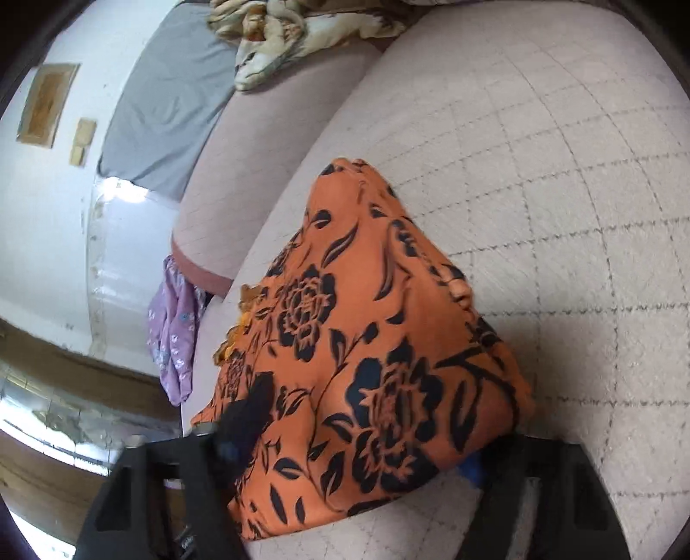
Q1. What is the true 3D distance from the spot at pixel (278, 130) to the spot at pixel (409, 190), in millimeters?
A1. approx. 292 mm

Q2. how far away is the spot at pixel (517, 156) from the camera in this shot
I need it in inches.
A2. approx. 4.5 in

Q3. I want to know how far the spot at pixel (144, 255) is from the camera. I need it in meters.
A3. approx. 0.724 m

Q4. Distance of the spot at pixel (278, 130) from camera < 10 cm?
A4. no

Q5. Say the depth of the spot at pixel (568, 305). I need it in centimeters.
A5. approx. 8.5 cm

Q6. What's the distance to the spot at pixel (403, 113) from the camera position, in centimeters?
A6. approx. 22.6 cm

